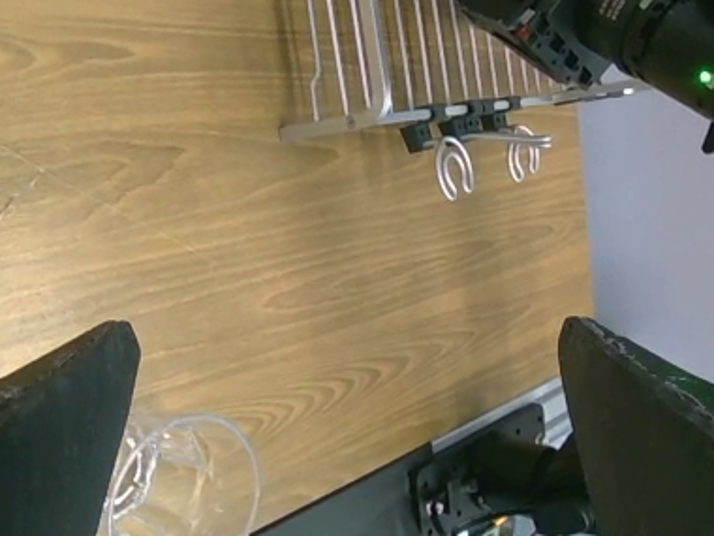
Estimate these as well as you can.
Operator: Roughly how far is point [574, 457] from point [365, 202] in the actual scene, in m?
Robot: roughly 0.257 metres
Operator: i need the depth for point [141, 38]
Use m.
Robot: roughly 0.422 metres
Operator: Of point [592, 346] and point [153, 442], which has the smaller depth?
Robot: point [592, 346]
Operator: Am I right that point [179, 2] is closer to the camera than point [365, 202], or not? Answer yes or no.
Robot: yes
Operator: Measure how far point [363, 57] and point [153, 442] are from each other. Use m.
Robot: roughly 0.278 metres
